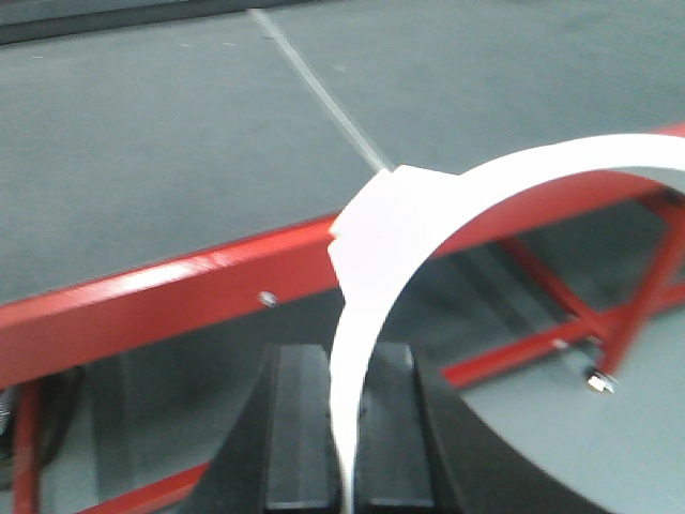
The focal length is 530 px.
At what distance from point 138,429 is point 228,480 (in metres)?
1.89

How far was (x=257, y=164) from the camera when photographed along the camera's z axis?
2.361ft

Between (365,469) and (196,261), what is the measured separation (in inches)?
20.58

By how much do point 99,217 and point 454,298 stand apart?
1725mm

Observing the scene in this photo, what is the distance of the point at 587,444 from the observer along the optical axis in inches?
67.69

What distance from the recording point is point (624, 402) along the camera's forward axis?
182.5cm

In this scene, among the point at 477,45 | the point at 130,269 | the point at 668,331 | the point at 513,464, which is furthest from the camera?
the point at 668,331

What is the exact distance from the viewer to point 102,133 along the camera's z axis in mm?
787

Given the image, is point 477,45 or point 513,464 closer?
point 513,464

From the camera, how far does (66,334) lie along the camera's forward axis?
1.818 feet

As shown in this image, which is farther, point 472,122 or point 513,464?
point 472,122

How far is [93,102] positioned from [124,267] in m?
0.40

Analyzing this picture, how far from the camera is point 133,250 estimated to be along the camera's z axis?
23.38 inches

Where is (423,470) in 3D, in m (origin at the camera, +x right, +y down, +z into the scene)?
(0.012, 0.035, 0.081)

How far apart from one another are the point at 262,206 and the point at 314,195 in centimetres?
6.5

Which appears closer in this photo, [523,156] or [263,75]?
[523,156]

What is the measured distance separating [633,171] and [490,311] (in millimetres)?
2098

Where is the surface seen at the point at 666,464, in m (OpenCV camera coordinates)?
(1.022, 0.707, 1.676)

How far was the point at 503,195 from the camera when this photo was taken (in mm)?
97

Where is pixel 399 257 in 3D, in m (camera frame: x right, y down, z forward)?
(0.012, 0.004, 0.105)

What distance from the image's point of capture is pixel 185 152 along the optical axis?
74.7cm

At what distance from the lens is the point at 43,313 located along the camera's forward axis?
1.742 feet

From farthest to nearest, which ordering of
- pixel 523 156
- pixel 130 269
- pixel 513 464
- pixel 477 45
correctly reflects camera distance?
pixel 477 45 → pixel 130 269 → pixel 523 156 → pixel 513 464
